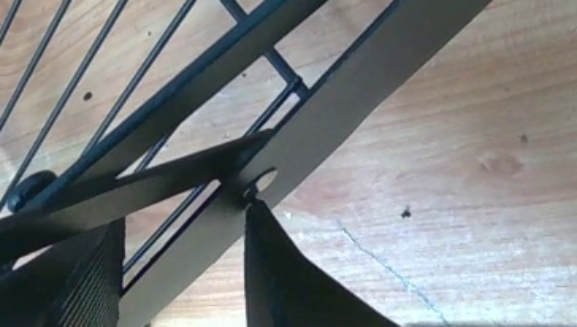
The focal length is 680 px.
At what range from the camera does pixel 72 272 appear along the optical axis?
9.8 centimetres

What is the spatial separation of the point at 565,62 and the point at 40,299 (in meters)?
0.120

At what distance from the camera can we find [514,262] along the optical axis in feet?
0.560

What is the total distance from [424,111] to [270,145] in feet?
0.178

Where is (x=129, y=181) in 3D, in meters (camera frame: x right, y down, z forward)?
(-0.028, 0.003, 0.116)

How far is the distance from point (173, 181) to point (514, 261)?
8.9 centimetres

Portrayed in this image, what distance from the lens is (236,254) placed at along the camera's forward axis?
21.9 cm

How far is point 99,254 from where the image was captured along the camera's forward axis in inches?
4.25

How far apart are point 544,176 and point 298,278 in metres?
0.085

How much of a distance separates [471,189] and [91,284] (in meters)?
0.104

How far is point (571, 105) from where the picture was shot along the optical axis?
0.508ft

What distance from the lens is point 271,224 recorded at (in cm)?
12.6

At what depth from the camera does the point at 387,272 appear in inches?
7.50

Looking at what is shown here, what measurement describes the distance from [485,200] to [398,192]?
0.022 metres

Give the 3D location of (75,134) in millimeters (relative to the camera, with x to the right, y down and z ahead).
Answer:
(-80, -11, 247)

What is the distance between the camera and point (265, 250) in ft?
0.364

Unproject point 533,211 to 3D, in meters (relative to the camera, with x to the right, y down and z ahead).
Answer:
(0.056, 0.011, 0.165)

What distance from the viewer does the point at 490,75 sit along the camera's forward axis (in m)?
0.162
